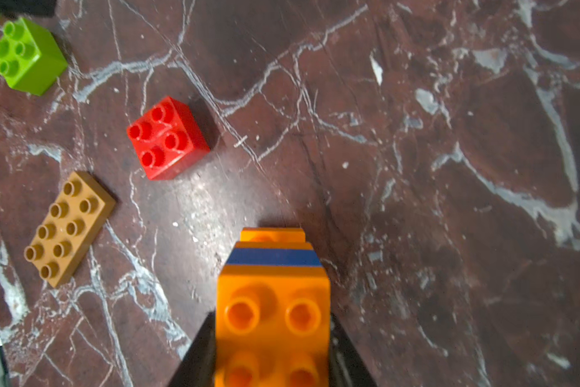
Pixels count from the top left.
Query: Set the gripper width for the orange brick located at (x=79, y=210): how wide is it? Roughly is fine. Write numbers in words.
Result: Three centimetres.
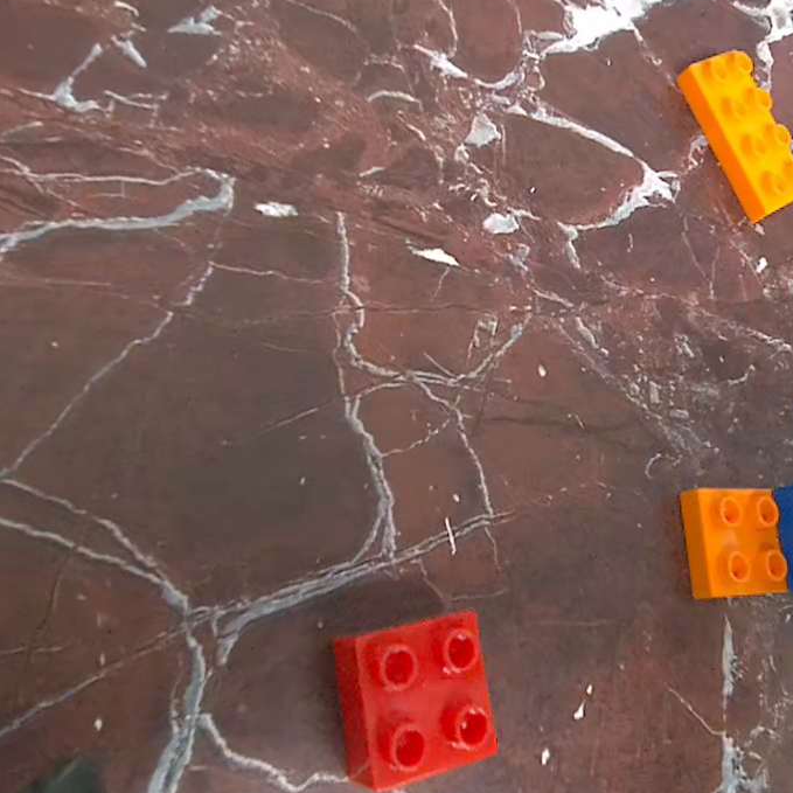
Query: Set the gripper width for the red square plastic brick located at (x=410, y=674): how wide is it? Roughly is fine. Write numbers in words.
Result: Three centimetres.
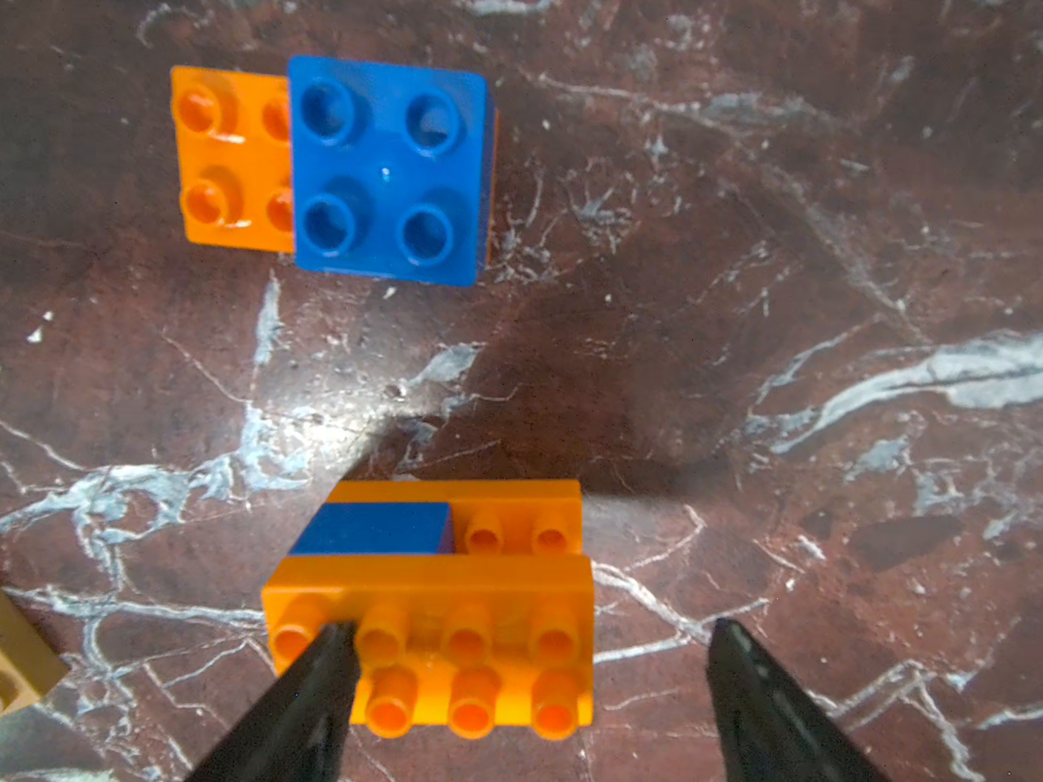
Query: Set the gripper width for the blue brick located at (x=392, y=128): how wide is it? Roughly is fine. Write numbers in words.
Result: Three centimetres.
